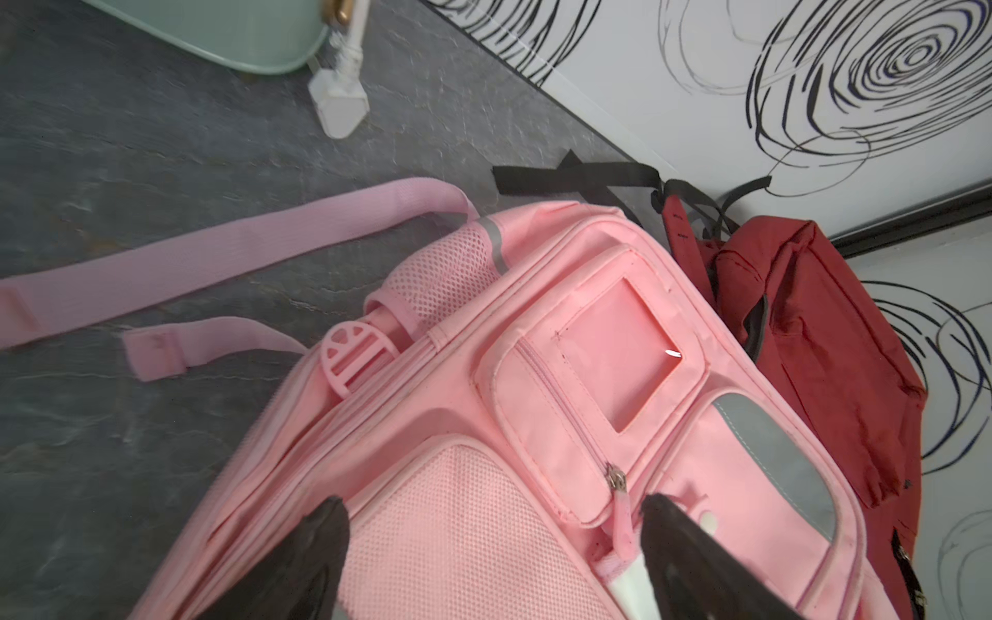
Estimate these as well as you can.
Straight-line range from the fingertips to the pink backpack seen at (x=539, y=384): 10.5 centimetres.
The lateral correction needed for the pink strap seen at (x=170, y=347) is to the left.
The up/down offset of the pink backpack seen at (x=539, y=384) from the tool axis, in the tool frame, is 3.4 centimetres down.
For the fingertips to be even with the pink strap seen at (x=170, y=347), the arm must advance 7.5 centimetres.
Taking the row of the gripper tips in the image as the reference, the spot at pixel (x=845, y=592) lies below it.
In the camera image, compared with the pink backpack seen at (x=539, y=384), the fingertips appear lower.
